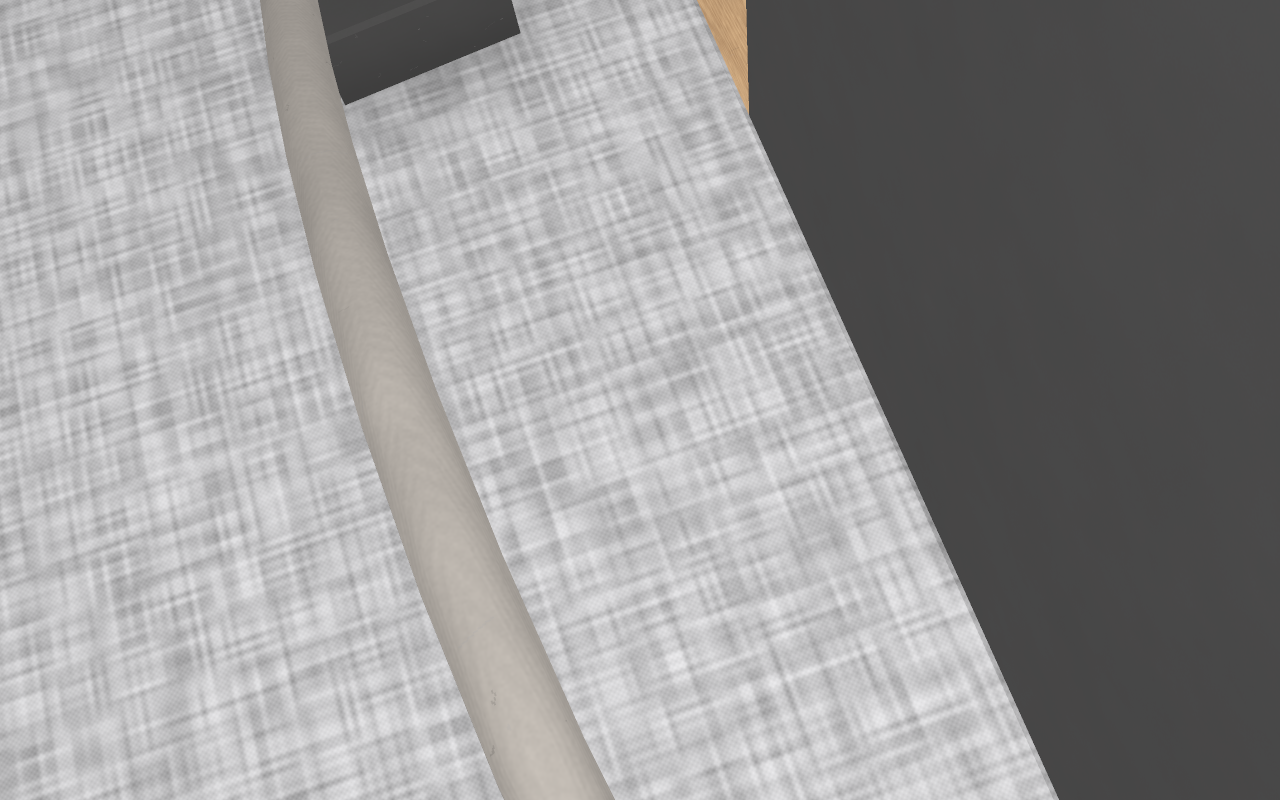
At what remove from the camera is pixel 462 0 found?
19.19 inches

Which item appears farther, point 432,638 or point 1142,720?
point 1142,720

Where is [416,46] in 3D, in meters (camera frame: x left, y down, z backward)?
(0.087, -0.138, -0.498)

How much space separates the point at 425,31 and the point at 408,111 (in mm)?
33

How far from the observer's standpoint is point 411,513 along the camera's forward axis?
172mm

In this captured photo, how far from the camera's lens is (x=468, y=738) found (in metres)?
0.408

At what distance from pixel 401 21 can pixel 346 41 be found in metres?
0.022

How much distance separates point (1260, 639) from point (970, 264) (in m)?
0.208

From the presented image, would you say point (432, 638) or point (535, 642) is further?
point (432, 638)

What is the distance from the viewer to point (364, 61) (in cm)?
49.4

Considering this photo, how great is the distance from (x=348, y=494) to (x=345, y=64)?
0.552 ft

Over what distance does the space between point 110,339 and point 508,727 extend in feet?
1.236

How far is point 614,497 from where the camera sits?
0.436 meters

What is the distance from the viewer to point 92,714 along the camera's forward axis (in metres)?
0.423

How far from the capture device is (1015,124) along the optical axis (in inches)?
17.95

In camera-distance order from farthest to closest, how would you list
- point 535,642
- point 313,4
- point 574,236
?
point 574,236
point 313,4
point 535,642

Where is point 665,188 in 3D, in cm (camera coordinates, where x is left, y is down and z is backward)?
(-1.0, -8.0, -48.3)

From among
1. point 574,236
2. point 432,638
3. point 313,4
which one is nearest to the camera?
point 313,4

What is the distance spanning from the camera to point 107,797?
41.2 cm

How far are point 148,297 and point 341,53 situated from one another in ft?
0.387

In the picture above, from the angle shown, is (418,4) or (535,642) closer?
(535,642)

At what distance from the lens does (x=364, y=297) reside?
195 mm

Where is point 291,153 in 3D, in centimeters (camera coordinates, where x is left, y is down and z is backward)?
(6.1, -4.3, -22.4)
